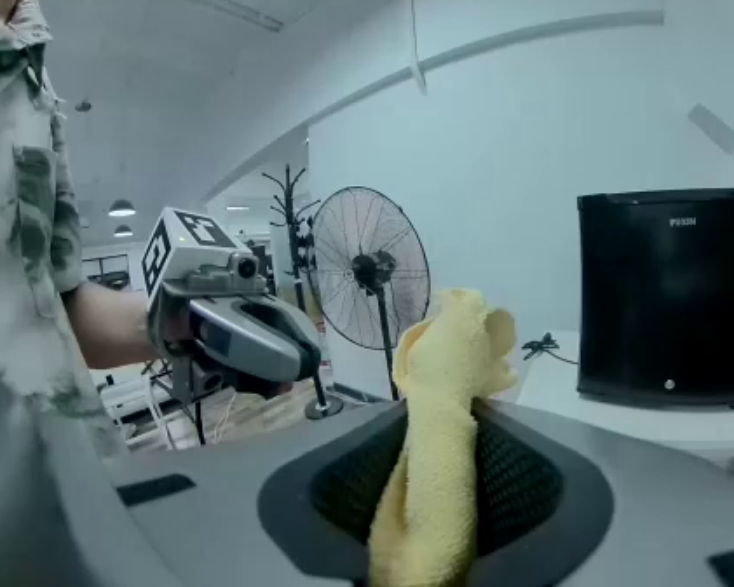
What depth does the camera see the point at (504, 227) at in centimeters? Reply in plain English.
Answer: I'd say 105.2 centimetres.
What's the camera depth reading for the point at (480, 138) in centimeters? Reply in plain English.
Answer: Approximately 104.0 centimetres.
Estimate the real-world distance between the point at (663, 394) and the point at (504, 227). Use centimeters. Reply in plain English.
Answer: 91.5 centimetres
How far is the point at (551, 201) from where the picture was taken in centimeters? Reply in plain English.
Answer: It's about 88.3 centimetres away.
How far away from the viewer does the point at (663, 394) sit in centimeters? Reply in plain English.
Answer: It's roughly 31.5 centimetres from the lens.
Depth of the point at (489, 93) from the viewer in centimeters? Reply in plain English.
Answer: Estimated at 95.6 centimetres.
